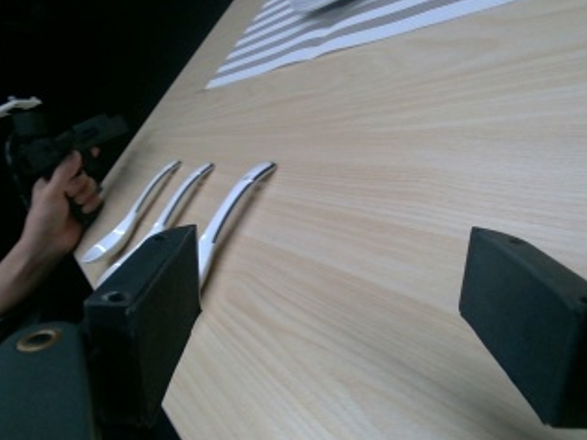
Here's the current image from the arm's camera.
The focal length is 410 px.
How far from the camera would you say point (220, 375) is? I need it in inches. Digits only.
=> 7.8
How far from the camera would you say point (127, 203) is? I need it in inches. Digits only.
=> 19.0
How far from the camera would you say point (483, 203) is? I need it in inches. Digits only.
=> 5.9
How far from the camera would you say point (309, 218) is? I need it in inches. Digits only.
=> 8.6
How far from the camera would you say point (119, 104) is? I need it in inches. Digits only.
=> 46.6
